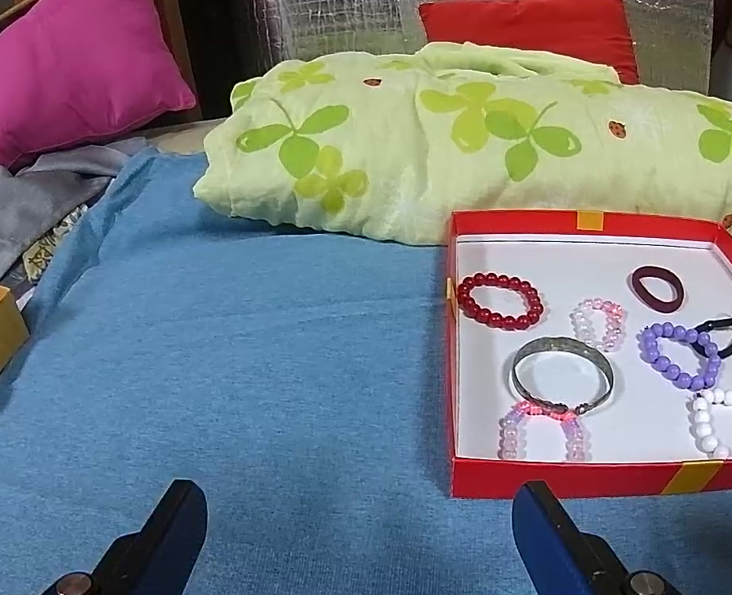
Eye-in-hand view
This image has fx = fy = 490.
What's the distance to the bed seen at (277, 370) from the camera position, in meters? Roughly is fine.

0.32

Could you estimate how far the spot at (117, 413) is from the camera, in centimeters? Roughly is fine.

30

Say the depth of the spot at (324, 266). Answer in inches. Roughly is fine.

17

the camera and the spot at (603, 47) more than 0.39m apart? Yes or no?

Yes

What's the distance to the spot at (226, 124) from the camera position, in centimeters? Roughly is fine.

48

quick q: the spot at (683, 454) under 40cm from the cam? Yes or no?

Yes

